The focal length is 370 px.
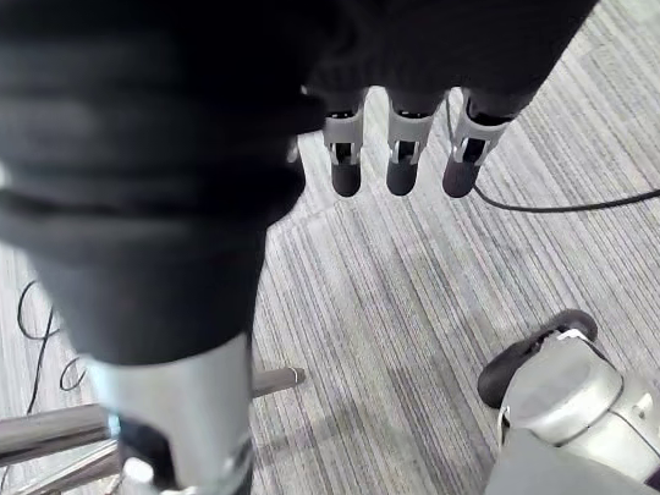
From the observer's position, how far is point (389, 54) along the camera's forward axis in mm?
72

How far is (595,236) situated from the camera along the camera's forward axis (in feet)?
1.782

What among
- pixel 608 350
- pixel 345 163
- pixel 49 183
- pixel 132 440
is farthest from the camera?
pixel 608 350

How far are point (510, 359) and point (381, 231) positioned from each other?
0.295 meters

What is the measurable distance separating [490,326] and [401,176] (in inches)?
18.49

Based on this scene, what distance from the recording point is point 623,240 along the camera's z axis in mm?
528

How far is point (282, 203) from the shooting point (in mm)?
67

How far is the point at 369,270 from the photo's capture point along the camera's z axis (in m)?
0.663

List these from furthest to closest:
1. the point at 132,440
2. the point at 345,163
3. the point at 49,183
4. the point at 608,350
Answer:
the point at 608,350 → the point at 345,163 → the point at 132,440 → the point at 49,183

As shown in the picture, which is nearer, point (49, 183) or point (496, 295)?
point (49, 183)

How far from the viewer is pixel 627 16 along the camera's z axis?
0.590 m

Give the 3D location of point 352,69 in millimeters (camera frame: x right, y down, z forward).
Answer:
(5, -36, 76)

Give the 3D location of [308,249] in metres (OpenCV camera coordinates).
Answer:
(-0.042, 0.005, 0.718)

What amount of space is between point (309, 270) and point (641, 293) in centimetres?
51.9

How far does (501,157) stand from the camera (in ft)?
2.028

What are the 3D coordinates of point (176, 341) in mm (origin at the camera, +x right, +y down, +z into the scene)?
(-32, 20, 79)

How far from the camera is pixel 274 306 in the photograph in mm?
722

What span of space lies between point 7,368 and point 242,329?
1.139 meters

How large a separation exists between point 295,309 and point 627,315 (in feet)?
1.725

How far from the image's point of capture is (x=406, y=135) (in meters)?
0.147

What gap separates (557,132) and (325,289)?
0.466m

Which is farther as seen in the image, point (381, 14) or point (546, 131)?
point (546, 131)

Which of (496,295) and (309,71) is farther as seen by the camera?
(496,295)
